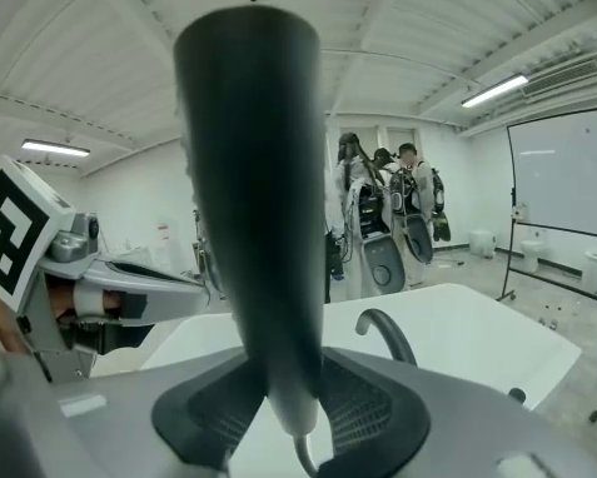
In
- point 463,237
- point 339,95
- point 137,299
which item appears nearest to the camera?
point 137,299

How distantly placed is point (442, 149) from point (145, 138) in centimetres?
562.9

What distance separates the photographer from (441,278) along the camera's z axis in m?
2.16

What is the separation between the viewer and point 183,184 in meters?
3.00

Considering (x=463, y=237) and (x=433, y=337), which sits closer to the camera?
(x=433, y=337)

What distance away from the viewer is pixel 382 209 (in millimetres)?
1319

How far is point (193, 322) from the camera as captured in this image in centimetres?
78.1

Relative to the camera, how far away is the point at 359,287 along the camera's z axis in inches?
55.84

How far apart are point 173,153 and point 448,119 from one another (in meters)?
5.21

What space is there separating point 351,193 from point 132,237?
4085 mm

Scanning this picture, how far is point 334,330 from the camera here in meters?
0.79

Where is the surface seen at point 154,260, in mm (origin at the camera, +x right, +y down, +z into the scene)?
(-2751, 371, 3073)

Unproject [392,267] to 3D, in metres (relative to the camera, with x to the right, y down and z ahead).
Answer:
(0.708, 0.204, 1.332)

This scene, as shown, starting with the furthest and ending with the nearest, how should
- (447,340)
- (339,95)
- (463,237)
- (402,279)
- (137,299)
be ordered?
(463,237) > (339,95) > (402,279) > (447,340) > (137,299)

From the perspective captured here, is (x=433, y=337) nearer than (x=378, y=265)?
Yes

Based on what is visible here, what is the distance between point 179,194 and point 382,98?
151.18 inches

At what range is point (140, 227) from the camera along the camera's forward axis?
303.6 centimetres

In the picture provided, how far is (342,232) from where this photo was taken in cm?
130.9

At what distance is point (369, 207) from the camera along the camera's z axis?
1.32 m

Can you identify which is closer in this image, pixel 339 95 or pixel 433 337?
pixel 433 337

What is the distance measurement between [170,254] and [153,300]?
3576mm

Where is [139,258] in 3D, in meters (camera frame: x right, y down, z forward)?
(-2.951, 0.304, 2.878)

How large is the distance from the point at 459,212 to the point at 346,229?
3.42m
